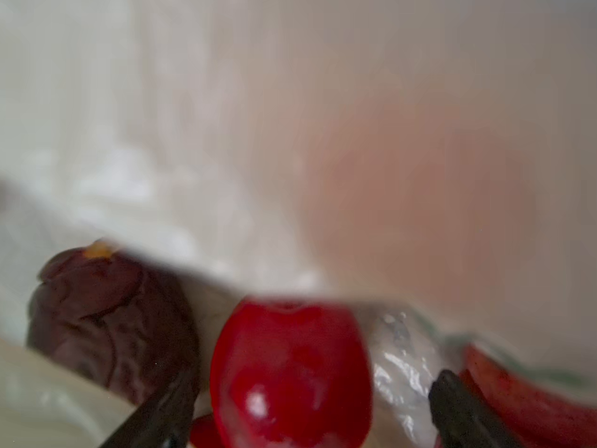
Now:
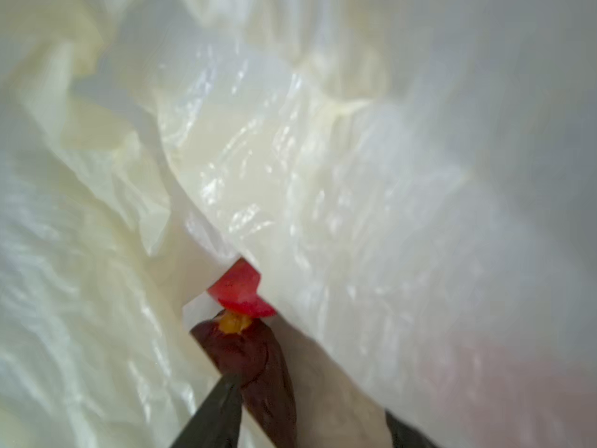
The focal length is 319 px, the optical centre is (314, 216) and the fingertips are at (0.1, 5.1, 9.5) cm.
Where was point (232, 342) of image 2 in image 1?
[96, 266]
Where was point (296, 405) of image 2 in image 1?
[198, 330]
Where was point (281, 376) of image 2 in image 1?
[169, 302]
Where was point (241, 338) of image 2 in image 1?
[108, 262]
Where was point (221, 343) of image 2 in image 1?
[81, 269]
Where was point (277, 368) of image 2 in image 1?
[162, 291]
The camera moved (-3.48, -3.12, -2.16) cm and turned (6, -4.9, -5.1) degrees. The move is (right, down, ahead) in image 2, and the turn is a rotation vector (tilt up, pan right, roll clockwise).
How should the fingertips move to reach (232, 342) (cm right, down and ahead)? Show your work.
Same point in image 1: (96, 266)
Lens distortion: small
Corrected for the turn = (96, 266) rotated by (-6, 4.9, 5.1) degrees = (126, 279)
Shift in x = 126 − 232 = -106 px
Pixels from centre = 126 − 314 = -188 px
Depth = (focal length × move right − pixels from centre × move ahead) / shift = (319 × (-3.48) − (-188) × (-2.16)) / (-106) = (-1110.12 − 406.08) / (-106) = -1516.2 / (-106) = 14.3 cm
Right of the camera ≈ -3.7 cm
Down from the camera ≈ 5.3 cm
Offset = (right, down, depth) − fingertips = (-3.7, 5.3, 14.3) − (0.1, 5.1, 9.5) = (-3.8, 0.2, 4.8) cm
Would closing now pinch that exact spot? no
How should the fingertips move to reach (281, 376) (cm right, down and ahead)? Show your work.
Same point in image 1: (169, 302)
Lens distortion: small
Corrected for the turn = (169, 302) rotated by (-6, 4.9, 5.1) degrees = (188, 323)
Shift in x = 188 − 281 = -93 px
Pixels from centre = 188 − 314 = -126 px
Depth = (focal length × move right − pixels from centre × move ahead) / shift = (319 × (-3.48) − (-126) × (-2.16)) / (-93) = (-1110.12 − 272.16) / (-93) = -1382.28 / (-93) = 14.9 cm
Right of the camera ≈ -1.5 cm
Down from the camera ≈ 7.0 cm
Offset = (right, down, depth) − fingertips = (-1.5, 7.0, 14.9) − (0.1, 5.1, 9.5) = (-1.6, 1.9, 5.4) cm
Would closing now pinch that exact spot? no
